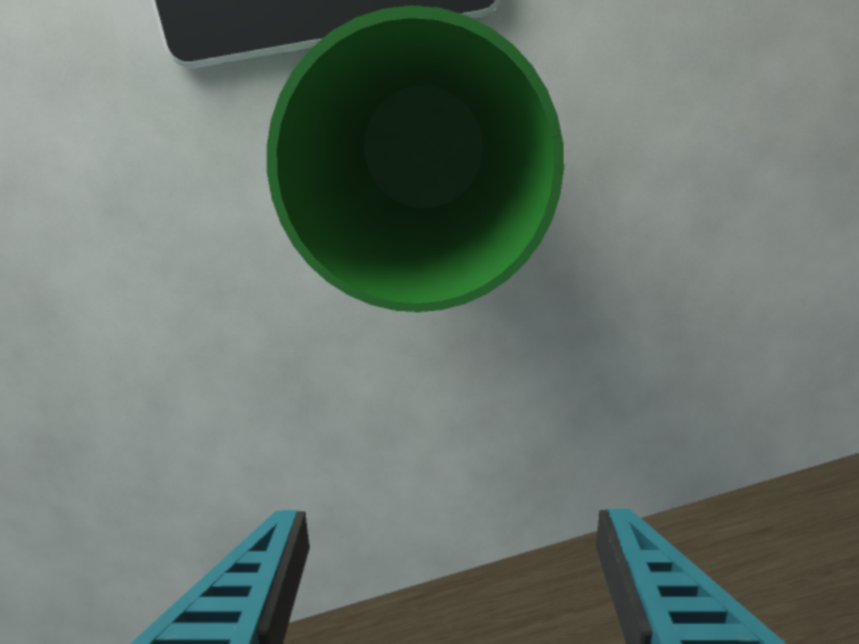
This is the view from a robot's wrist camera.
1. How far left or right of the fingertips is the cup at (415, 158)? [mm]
left: 15 millimetres
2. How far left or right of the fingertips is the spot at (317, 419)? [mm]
left: 69 millimetres
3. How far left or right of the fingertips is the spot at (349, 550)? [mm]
left: 55 millimetres
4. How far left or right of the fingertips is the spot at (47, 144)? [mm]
left: 187 millimetres
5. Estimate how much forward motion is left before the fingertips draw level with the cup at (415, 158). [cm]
21.8 centimetres
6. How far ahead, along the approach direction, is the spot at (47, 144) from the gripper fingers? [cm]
22.1 centimetres
